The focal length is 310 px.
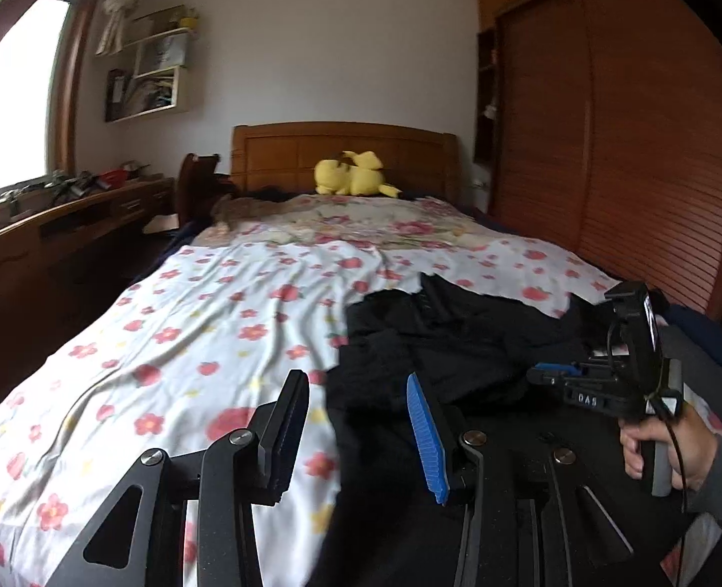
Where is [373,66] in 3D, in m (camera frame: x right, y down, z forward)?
(0.079, -1.409, 1.563)

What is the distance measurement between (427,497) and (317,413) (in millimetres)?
124

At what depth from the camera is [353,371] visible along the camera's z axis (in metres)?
0.318

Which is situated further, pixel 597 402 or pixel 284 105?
pixel 284 105

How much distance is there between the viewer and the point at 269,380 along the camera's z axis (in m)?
0.312

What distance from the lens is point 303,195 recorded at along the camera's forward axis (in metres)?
1.601

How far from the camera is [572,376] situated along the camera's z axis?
6.50 inches

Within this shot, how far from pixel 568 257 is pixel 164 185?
6.254 ft

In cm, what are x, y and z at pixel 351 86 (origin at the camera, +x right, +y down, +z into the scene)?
(-5.7, -126.0, 160.3)

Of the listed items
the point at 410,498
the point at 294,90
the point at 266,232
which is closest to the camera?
the point at 410,498

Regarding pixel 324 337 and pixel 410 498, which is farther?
pixel 324 337

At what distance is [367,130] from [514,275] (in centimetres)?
135.0

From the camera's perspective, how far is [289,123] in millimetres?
1616

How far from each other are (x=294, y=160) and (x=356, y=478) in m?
1.772

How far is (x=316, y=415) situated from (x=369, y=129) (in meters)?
1.795

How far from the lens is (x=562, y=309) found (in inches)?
21.92

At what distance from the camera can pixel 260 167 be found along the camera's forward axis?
1.660 metres

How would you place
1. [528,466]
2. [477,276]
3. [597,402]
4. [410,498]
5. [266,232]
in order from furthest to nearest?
[266,232]
[477,276]
[410,498]
[597,402]
[528,466]

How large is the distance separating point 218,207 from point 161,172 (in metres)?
0.831

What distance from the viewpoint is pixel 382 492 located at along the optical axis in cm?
18.6

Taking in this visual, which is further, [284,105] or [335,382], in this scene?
[284,105]

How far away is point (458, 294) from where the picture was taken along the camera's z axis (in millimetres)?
556

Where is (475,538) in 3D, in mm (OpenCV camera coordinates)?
(22, 48, 44)
